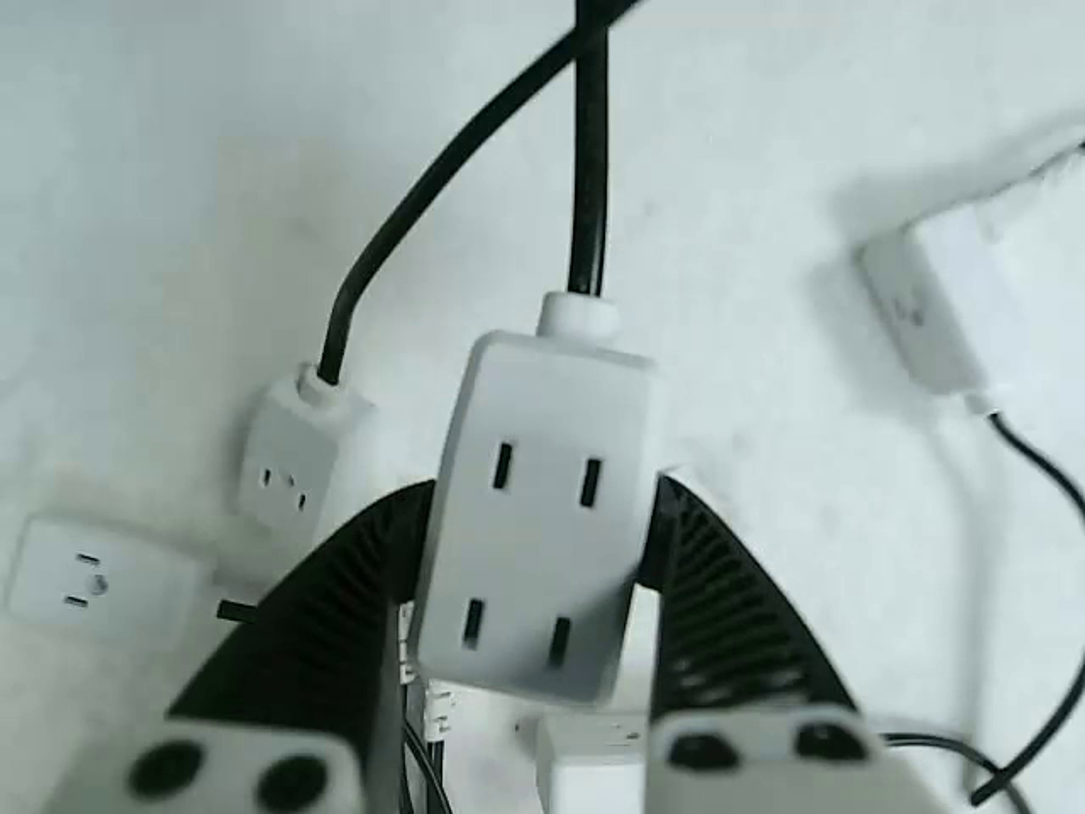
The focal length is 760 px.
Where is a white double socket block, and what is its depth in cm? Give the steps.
Position in the image: (534, 507)
Opposite edges: (505, 690), (584, 296)
Apparent size = sqrt((584 - 505)^2 + (690 - 296)^2) = 402 px
Actual size: about 6.2 cm
Depth = focal length * actual size / apparent size = 760 * 6.2 / 402 = 11.7 cm
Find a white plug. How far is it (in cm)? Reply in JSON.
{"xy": [928, 304], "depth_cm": 21.2}
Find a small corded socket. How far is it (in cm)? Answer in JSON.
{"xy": [299, 460], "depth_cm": 21.4}
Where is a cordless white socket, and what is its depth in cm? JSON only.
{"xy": [75, 575], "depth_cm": 21.3}
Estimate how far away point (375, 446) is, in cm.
23.4
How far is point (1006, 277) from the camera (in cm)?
21.0
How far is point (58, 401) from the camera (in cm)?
23.5
